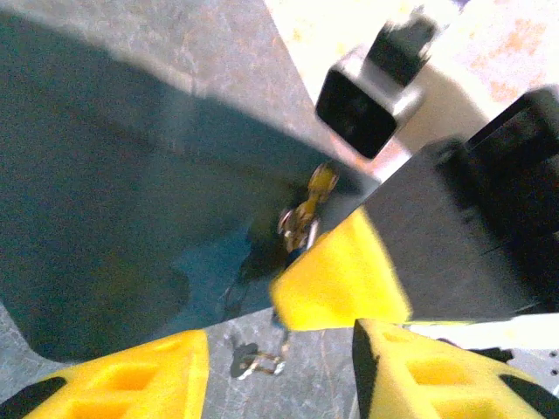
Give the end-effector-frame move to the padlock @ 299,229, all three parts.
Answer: 0.8 centimeters to the right, 0.4 centimeters up, 5.3 centimeters forward
